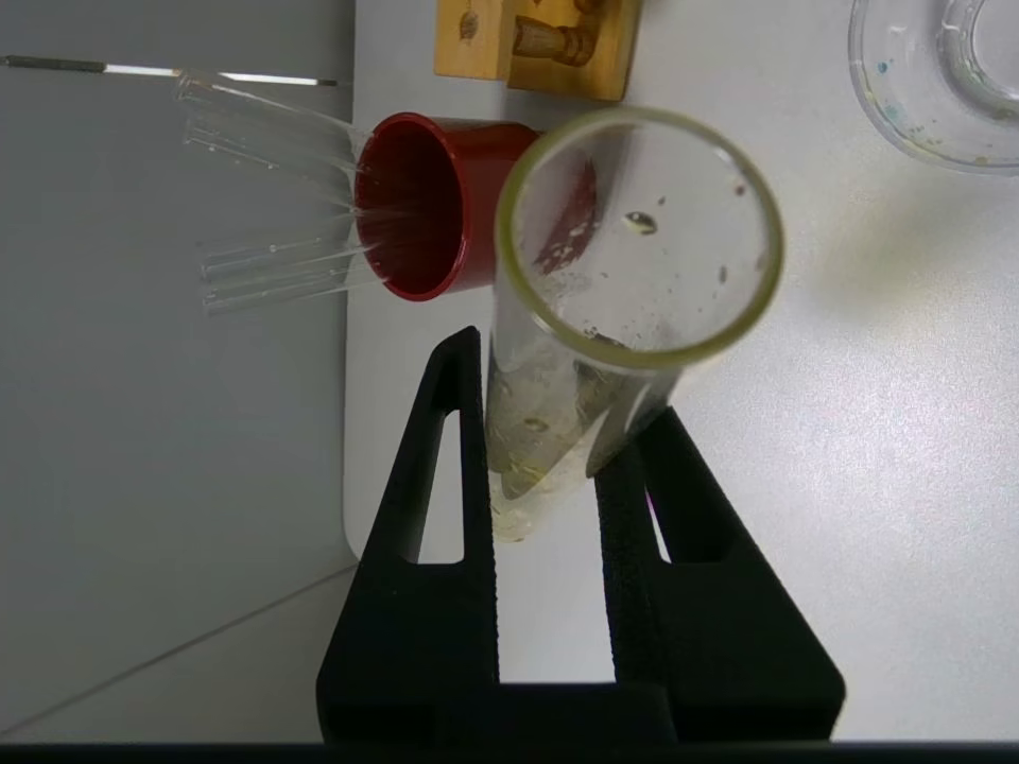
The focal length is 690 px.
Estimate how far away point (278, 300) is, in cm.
49.1
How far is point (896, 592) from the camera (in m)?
0.276
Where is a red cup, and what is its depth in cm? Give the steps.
Pixel: (404, 224)
Opposite edges: (401, 297), (457, 120)
Apparent size = √((457 - 401)² + (297 - 120)²) = 186 px
Physical size ≈ 8.3 cm
Distance = focal length × physical size / apparent size = 690 × 8.3 / 186 = 30.8 cm
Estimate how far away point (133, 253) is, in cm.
41.0
